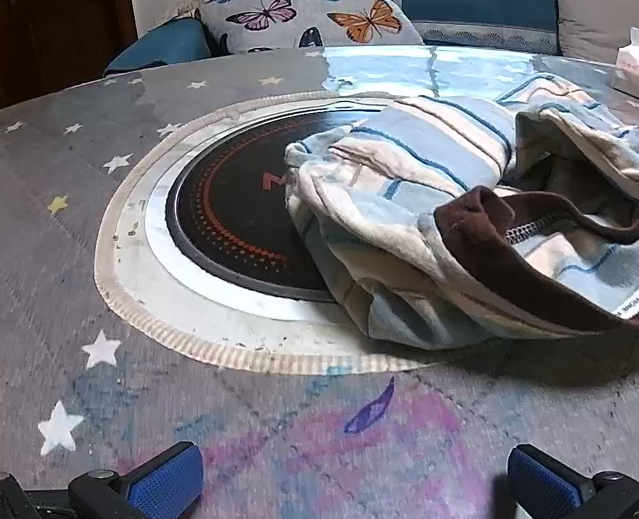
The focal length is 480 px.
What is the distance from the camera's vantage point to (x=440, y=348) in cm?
17.9

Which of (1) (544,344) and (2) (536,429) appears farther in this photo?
(1) (544,344)

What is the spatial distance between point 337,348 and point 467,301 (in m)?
0.057

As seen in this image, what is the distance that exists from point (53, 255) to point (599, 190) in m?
0.322

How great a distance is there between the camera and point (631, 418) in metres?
0.151

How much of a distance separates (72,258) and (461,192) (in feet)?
0.725

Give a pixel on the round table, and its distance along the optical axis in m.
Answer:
(1, 266), 0.266 m

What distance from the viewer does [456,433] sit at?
0.154 metres

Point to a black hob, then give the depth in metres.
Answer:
(231, 216), 0.279 metres

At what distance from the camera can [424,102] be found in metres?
0.269

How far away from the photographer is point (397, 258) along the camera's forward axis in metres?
0.173

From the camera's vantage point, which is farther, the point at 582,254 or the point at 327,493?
the point at 582,254

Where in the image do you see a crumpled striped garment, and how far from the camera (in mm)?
[454,216], 156 mm

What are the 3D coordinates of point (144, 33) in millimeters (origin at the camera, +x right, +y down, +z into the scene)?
(-776, -1019, 1835)

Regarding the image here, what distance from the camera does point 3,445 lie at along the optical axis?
0.164 m

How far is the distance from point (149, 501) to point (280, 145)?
0.957ft

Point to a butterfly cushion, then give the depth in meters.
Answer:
(314, 4), 1.420 meters

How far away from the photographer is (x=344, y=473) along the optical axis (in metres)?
0.147

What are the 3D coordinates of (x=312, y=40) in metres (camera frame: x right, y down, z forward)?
(-0.033, -0.699, 1.399)

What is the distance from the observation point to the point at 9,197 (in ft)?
1.115
